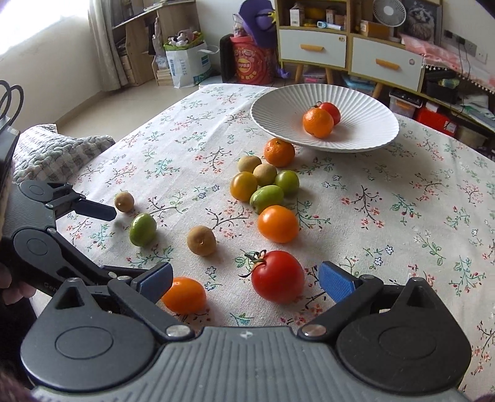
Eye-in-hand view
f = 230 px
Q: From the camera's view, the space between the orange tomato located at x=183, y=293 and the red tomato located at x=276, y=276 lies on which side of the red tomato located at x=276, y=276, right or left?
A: left
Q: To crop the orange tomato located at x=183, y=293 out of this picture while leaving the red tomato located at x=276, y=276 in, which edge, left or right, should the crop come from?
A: left
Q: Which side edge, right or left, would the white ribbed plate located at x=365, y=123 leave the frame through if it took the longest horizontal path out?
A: left
